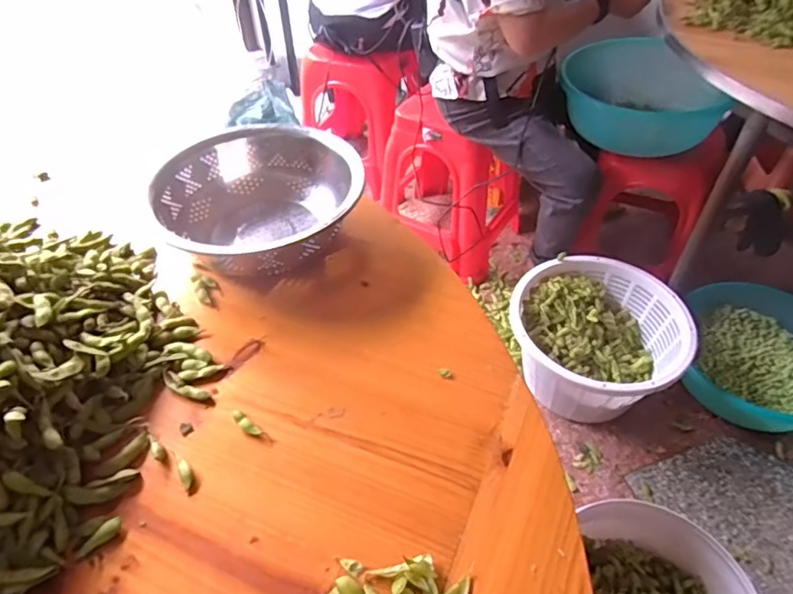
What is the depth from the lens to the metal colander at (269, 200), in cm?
64.2
